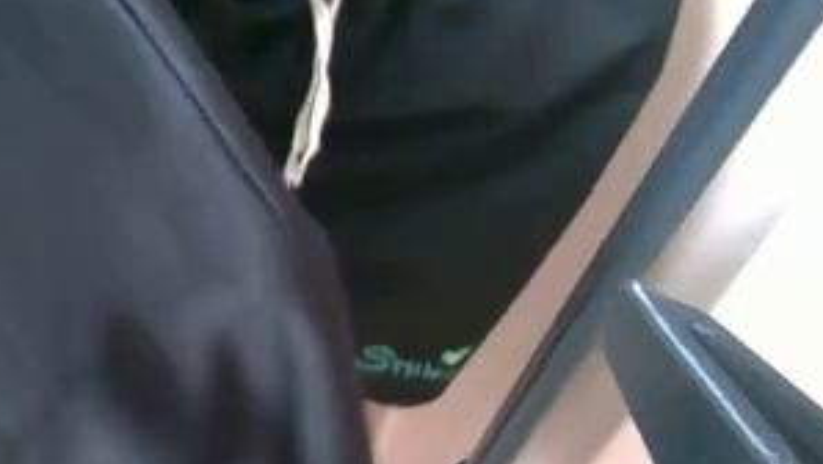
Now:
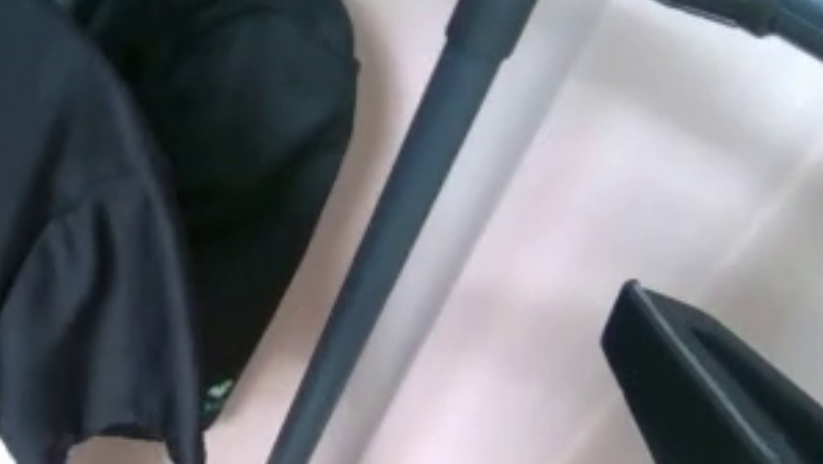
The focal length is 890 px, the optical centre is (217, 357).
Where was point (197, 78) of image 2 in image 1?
out of view
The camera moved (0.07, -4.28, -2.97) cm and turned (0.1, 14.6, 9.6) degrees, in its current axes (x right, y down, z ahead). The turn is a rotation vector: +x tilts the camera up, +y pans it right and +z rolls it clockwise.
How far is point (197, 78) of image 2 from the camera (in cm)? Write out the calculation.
Match in image 1: out of view, so can't triangulate
Depth ≈ 48.9 cm
